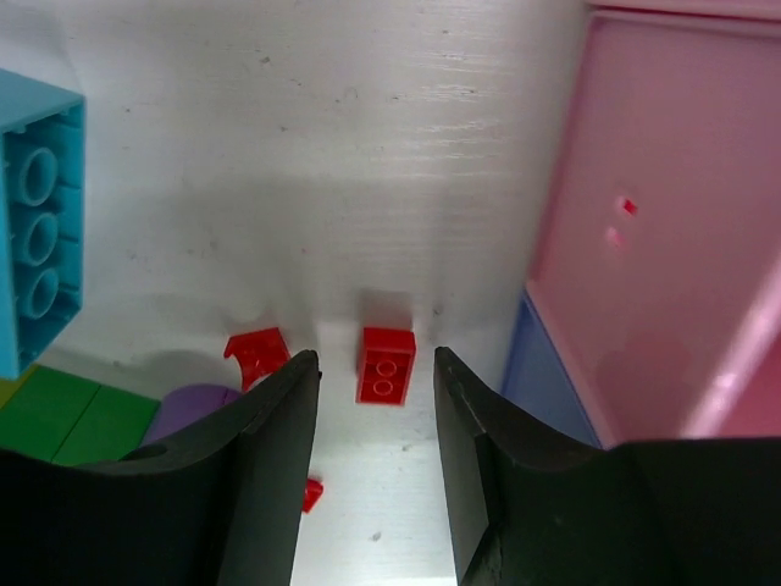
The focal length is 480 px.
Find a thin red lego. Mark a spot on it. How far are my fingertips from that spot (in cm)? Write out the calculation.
Where the fingertips would meet: pixel (376, 359), depth ~ 14.9 cm
Thin red lego: pixel (261, 353), depth ~ 15.1 cm
Forward = object depth - fingertip depth = 15.1 - 14.9 = 0.2 cm
Right of the fingertips ~ -3.6 cm
Down from the fingertips ~ -0.1 cm
Total distance = sqrt(forward**2 + right**2 + down**2) = sqrt(0.2**2 + (-3.6)**2 + (-0.1)**2) = 3.6 cm
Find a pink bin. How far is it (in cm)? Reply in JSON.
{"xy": [654, 277], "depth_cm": 8.4}
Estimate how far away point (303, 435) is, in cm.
11.6
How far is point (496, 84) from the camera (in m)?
0.114
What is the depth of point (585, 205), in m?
0.111
